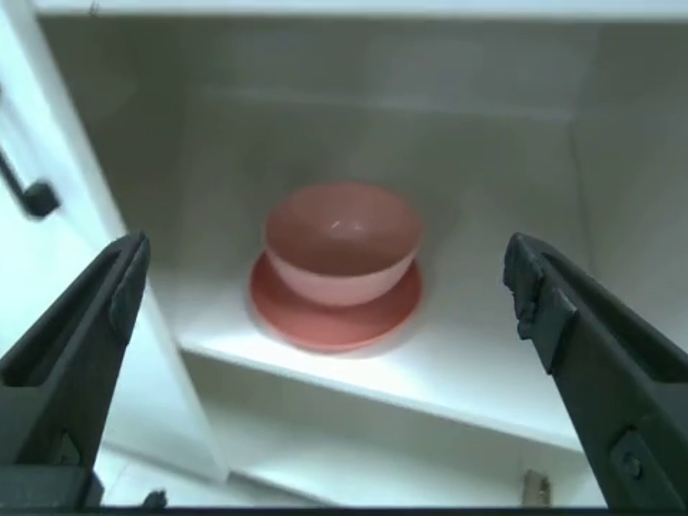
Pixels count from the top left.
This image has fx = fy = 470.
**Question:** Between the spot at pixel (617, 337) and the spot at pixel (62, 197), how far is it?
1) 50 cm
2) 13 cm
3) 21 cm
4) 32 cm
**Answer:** 4

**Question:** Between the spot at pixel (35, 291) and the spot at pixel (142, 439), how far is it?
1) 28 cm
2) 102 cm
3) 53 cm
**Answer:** 1

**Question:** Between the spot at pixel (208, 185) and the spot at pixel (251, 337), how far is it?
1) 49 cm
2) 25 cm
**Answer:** 2

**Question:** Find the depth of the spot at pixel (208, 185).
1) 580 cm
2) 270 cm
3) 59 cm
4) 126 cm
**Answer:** 3

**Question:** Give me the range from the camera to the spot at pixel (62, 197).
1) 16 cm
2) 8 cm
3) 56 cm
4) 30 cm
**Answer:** 4

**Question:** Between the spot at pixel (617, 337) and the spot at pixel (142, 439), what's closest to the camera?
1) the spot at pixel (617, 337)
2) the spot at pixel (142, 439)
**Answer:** 1

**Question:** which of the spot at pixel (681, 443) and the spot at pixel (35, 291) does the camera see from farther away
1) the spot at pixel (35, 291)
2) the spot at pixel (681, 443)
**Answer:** 1

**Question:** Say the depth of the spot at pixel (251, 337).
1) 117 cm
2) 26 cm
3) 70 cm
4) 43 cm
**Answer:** 4

